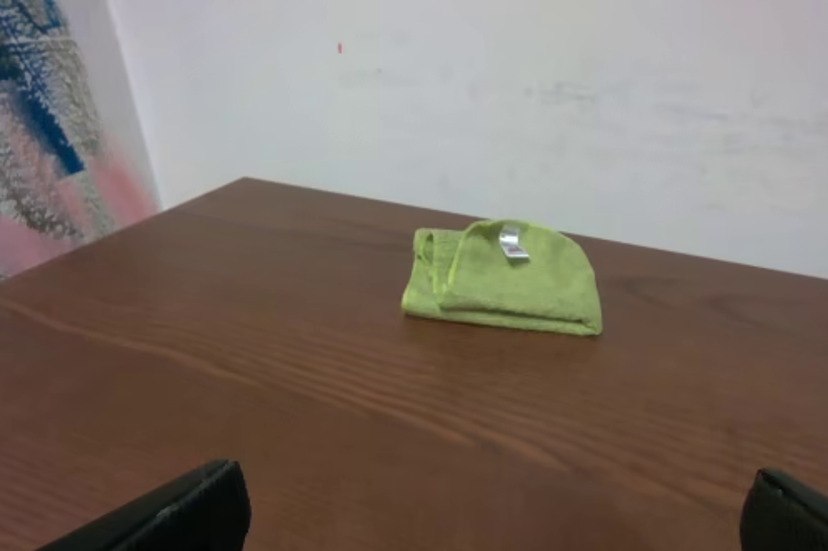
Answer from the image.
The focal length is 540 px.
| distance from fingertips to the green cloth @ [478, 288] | 35.4 cm |
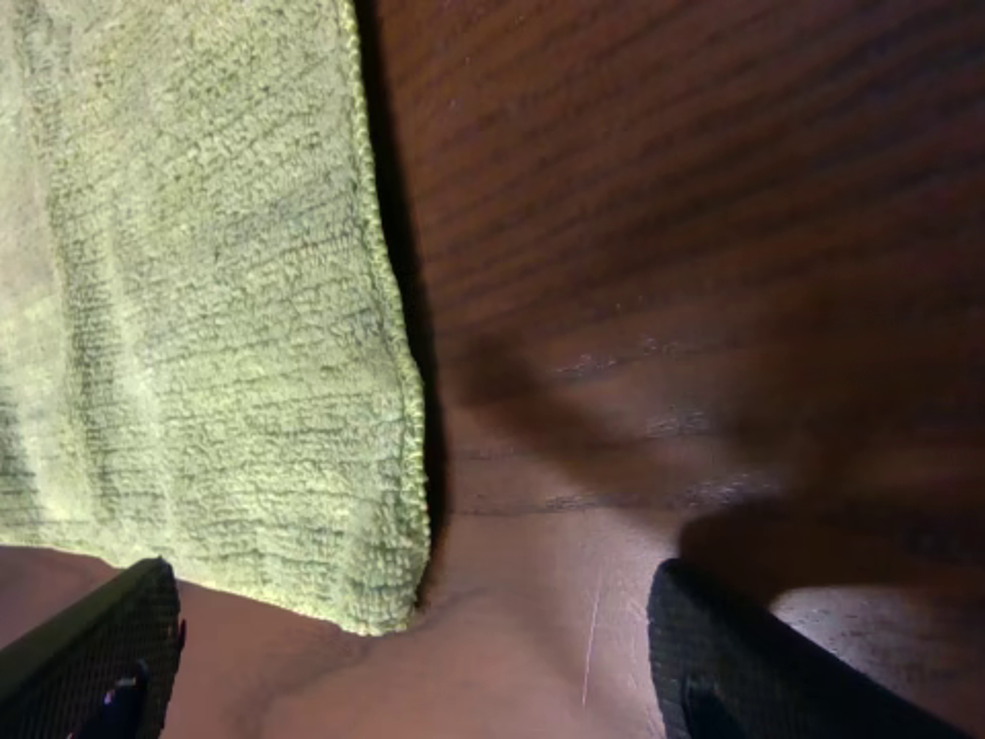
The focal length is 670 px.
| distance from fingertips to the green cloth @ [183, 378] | 10.0 cm |
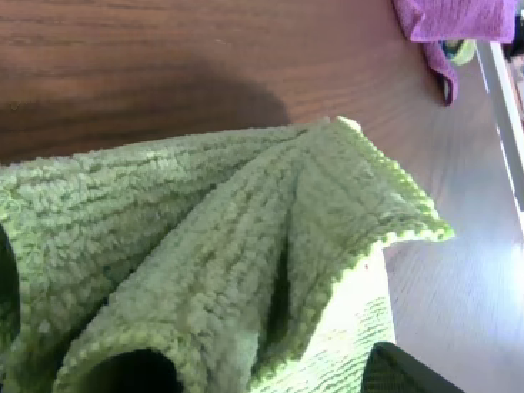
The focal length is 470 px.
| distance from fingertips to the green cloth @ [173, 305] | 2.8 cm |
